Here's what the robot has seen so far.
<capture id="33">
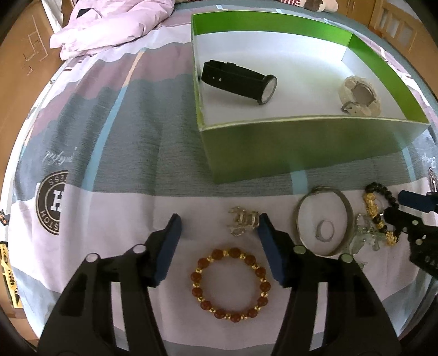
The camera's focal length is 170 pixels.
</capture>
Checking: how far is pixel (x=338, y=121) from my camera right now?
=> ~2.7 inches
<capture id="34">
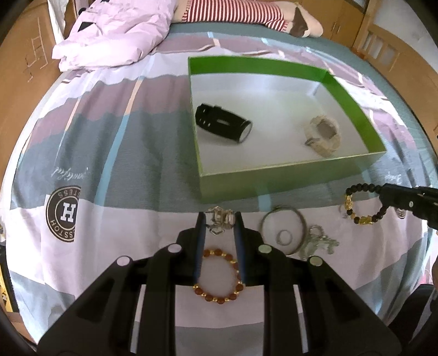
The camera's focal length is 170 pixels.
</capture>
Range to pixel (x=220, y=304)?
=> ~5.5 inches
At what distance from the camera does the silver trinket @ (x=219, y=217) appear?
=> ~5.0 inches
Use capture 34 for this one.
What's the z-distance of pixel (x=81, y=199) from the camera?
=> ~6.3 inches
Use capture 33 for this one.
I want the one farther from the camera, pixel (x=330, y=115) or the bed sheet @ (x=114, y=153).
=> The bed sheet @ (x=114, y=153)
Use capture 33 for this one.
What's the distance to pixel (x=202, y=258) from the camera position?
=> ~4.5 inches
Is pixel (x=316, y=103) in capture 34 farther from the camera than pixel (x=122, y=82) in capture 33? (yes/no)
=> Yes
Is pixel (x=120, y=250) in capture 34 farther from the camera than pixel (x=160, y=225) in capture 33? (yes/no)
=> Yes
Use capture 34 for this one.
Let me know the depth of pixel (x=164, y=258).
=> ~2.8 inches
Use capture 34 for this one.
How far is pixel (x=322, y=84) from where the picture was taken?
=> ~10.6 inches
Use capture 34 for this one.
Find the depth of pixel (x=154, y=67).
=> ~12.6 inches
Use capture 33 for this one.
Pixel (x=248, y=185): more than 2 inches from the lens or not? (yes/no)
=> Yes
